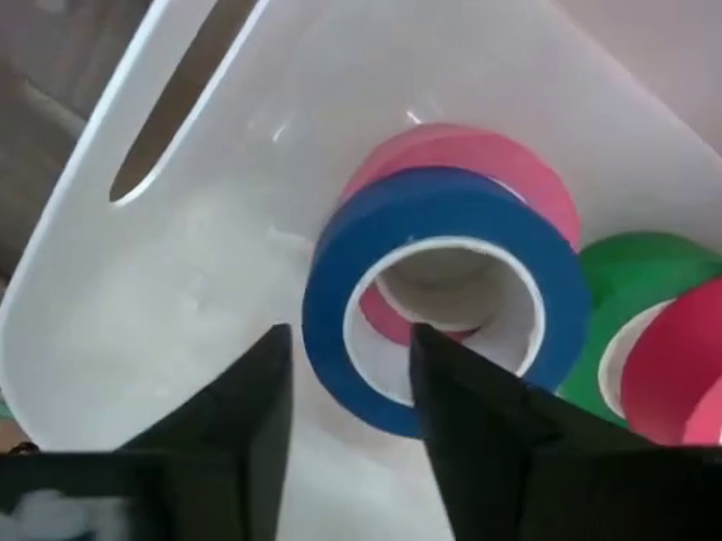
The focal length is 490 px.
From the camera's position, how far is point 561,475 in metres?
0.06

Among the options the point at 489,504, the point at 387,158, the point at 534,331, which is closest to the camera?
the point at 489,504

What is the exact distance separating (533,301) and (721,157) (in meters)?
0.10

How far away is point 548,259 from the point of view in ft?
0.33

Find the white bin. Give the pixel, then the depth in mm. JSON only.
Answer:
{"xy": [137, 286], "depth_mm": 148}

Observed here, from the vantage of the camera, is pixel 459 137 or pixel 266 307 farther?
pixel 266 307

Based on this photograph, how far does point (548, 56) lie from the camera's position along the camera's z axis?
0.455ft

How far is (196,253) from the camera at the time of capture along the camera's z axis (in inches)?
5.95

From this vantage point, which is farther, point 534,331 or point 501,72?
point 501,72

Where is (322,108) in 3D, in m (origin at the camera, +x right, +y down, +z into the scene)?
(-0.011, -0.046, 0.139)

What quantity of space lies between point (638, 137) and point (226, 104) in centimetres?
11.9

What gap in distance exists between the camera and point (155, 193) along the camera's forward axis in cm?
13.6

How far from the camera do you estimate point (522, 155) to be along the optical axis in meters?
0.14

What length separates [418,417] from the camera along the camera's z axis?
0.11m

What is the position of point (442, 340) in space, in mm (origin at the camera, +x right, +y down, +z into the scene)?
(17, 14, 103)

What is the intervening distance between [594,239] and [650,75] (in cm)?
4.8

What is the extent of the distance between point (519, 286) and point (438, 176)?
29 mm

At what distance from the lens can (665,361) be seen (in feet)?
0.41
